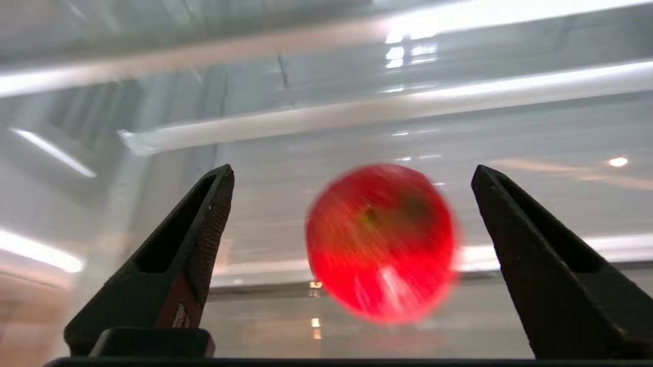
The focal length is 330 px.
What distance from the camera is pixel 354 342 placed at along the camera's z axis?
0.24 m

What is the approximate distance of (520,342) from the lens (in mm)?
226

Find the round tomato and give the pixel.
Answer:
[381, 242]
